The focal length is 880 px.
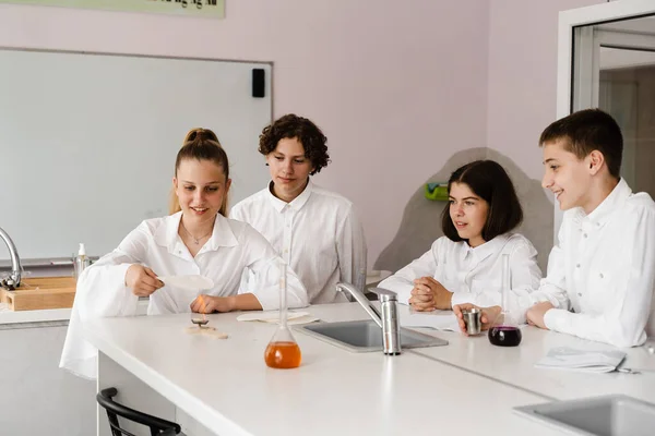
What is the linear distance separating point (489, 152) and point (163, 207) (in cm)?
197

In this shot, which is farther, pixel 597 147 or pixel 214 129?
pixel 214 129

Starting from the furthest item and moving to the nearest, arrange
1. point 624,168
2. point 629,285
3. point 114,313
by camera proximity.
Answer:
point 624,168
point 114,313
point 629,285

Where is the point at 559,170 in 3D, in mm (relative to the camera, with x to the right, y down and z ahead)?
(646, -132, 2449)

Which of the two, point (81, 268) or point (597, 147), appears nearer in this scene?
point (597, 147)

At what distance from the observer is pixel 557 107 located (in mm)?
4117

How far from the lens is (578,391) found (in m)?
1.70

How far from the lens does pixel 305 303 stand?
2904 millimetres

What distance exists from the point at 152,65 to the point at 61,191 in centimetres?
73

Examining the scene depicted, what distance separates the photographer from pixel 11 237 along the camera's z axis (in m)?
3.89

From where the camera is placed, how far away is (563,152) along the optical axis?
8.04 feet

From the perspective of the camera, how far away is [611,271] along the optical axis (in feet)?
7.56

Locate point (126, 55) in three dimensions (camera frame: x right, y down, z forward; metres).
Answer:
(-0.94, -0.77, 4.12)

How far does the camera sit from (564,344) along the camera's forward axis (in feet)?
7.32

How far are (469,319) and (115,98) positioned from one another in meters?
2.41

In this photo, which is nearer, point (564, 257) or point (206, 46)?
point (564, 257)

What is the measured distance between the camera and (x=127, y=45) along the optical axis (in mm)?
4113

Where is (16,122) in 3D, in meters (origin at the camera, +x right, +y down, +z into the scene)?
(-1.38, -0.43, 3.91)

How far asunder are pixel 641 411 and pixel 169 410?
1405 millimetres

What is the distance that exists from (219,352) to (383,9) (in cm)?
310

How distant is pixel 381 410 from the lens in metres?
1.56

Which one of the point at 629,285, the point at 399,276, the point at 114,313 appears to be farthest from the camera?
the point at 399,276

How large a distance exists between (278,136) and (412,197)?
1.60 metres
